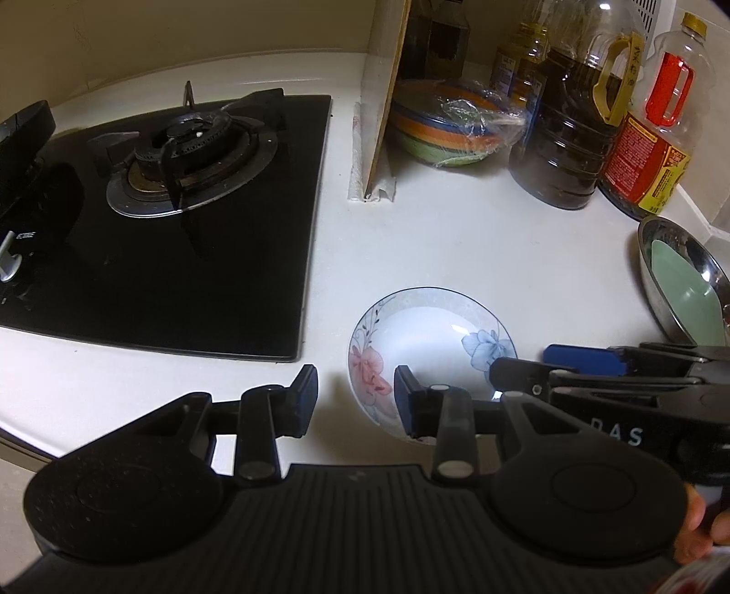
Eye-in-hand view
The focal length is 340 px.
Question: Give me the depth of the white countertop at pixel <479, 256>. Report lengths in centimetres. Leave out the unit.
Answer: 27.1

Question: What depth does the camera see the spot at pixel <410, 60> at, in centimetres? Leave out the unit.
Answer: 37.5

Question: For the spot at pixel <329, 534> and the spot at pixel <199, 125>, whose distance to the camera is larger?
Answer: spot at pixel <199, 125>

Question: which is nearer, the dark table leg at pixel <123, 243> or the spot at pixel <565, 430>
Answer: not in this picture

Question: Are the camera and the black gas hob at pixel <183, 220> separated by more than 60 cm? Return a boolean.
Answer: false

